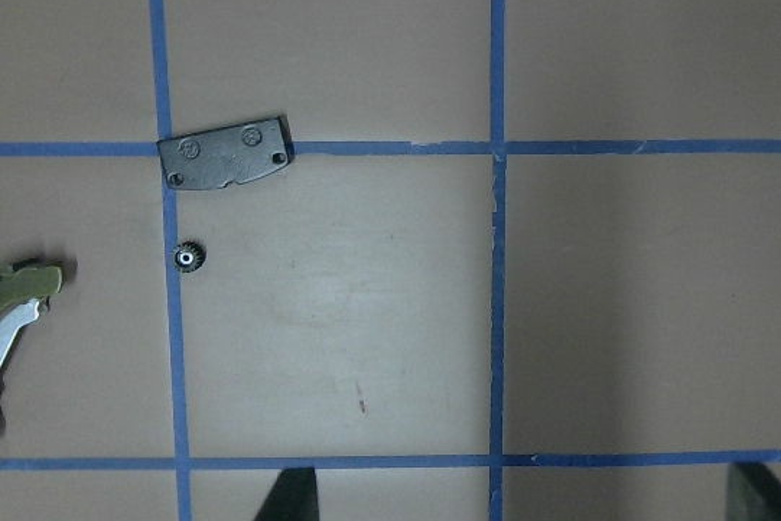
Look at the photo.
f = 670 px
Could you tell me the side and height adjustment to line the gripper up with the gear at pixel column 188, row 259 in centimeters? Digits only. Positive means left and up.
21.8, 0.5
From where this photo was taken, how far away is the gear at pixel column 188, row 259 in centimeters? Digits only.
48.9
